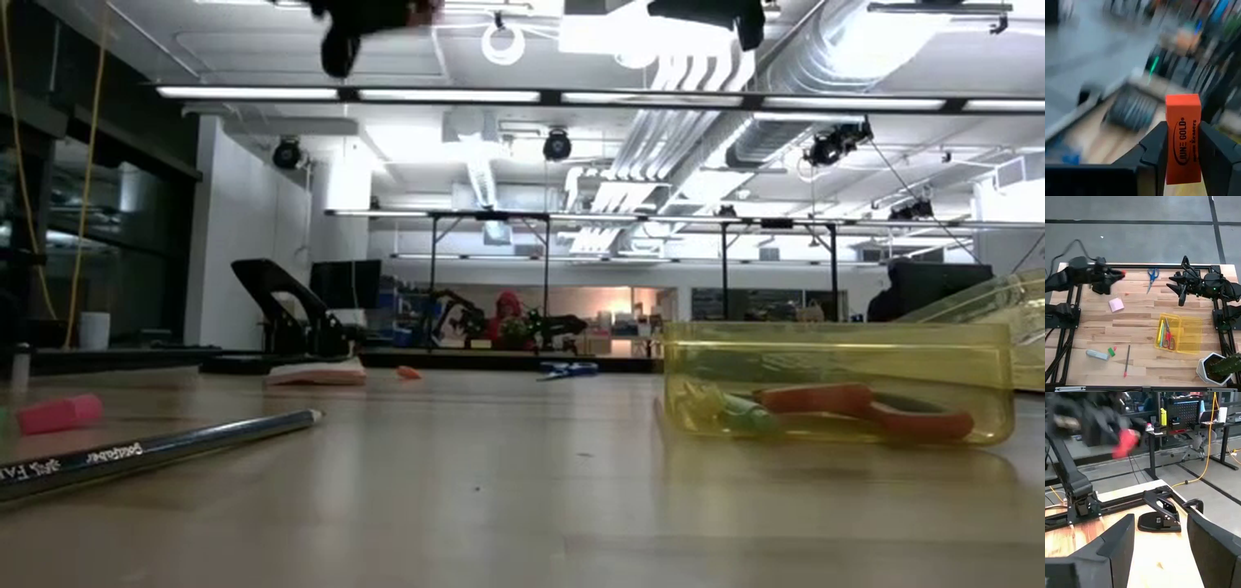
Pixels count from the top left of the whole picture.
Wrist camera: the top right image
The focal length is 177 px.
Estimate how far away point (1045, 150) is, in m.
0.42
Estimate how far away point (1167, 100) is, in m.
0.10
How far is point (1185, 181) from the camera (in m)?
0.10
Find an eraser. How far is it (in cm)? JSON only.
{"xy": [1183, 135], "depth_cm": 10.0}
